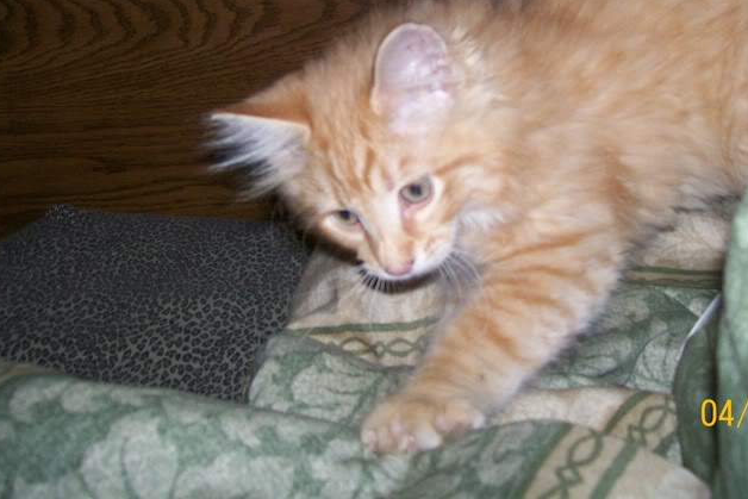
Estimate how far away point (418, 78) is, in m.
0.477
